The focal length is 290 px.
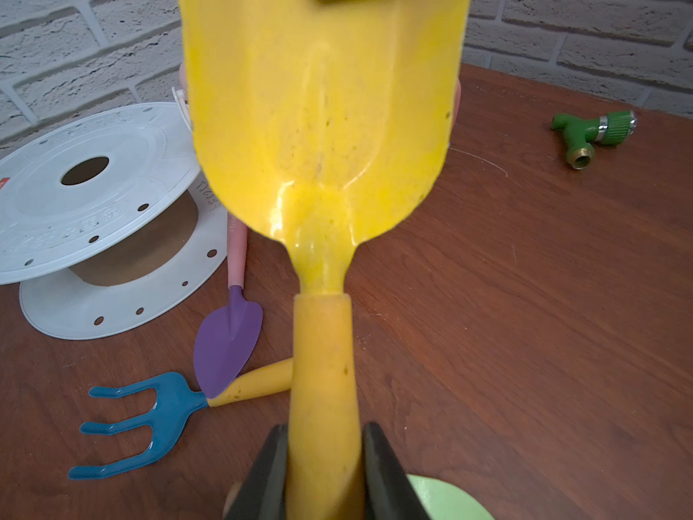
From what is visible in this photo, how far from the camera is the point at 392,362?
10.36 inches

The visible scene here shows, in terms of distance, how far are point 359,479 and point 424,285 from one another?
24.6 cm

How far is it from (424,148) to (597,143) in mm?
446

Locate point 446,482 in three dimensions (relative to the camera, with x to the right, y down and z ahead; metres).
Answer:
(0.070, 0.149, 0.209)

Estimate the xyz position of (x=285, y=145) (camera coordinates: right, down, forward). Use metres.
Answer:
(-0.021, -0.035, 0.097)

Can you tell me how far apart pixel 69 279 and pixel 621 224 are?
645mm

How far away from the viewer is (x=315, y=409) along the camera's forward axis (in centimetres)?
7.9

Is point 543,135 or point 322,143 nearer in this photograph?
point 322,143

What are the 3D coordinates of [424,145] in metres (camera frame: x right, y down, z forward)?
(0.026, -0.037, 0.103)

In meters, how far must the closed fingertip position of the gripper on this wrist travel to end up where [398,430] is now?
0.162

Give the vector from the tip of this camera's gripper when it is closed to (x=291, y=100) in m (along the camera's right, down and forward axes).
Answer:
(-0.012, -0.102, 0.002)

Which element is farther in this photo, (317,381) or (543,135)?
(543,135)

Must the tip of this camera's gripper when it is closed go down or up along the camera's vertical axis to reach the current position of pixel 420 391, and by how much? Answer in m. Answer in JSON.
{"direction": "down", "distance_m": 0.050}

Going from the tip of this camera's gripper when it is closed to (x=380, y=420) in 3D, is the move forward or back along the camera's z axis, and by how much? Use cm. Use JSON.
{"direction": "forward", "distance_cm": 14.1}

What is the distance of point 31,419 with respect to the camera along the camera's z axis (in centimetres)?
25.0

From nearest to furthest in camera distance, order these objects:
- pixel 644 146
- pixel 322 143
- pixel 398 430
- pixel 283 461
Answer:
pixel 283 461, pixel 322 143, pixel 398 430, pixel 644 146

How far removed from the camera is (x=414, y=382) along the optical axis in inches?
9.90

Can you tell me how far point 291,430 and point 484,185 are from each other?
0.386m

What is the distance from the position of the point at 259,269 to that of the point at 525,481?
291mm

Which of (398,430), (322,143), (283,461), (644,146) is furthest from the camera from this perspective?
(644,146)

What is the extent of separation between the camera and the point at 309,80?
0.096m

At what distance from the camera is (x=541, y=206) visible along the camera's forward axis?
360 millimetres

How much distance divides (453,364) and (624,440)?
0.120m

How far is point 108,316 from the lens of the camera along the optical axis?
308mm

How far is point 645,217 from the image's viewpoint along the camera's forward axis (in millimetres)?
340

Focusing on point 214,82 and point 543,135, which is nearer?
point 214,82

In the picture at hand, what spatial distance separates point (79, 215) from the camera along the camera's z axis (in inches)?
10.33
